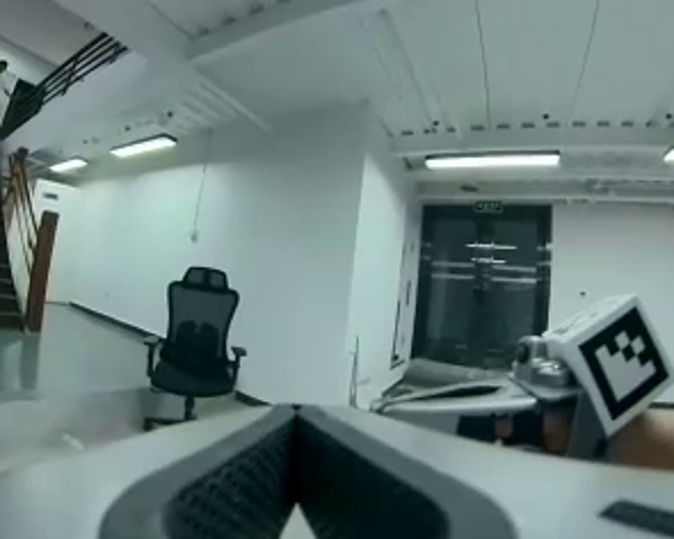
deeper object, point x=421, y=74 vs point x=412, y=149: point x=412, y=149
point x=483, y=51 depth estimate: 2.10 meters
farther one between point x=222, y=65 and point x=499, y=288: point x=499, y=288
